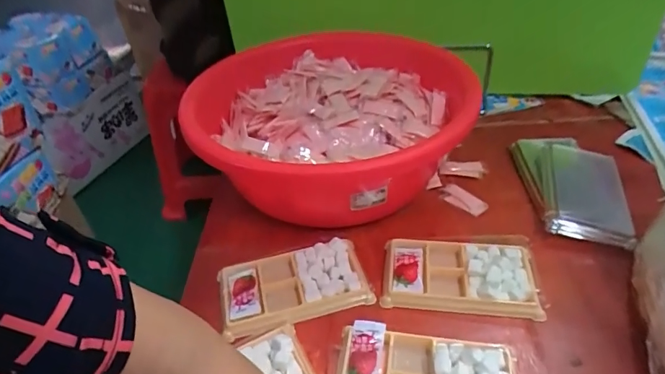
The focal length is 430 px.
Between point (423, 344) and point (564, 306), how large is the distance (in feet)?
0.441

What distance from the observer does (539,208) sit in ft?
1.495

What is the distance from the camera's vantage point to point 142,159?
1.613 meters

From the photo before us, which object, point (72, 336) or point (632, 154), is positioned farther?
point (632, 154)

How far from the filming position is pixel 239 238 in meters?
0.455

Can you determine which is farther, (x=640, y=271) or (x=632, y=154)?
(x=632, y=154)

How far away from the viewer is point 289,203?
0.418m

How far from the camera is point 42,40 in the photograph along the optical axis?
5.082 feet

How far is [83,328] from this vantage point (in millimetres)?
207

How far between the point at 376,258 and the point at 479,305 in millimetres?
127

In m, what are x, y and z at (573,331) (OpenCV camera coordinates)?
(0.202, 0.122, 0.361)

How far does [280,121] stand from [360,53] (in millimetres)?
150

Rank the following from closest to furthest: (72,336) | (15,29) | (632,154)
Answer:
(72,336), (632,154), (15,29)

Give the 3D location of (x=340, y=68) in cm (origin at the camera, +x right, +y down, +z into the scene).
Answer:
(1.1, -15.1, 55.1)

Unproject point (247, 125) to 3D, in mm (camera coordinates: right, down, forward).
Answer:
(-98, -70, 493)

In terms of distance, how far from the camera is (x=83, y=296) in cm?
21.3

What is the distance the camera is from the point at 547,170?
0.478m

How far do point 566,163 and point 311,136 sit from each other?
0.923 ft

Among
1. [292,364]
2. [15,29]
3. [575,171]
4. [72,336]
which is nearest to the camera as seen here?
[72,336]

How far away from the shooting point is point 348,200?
1.318 ft

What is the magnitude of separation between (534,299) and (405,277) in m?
0.111

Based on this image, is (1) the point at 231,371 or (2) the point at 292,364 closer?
(1) the point at 231,371

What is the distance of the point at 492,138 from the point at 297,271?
1.038 feet
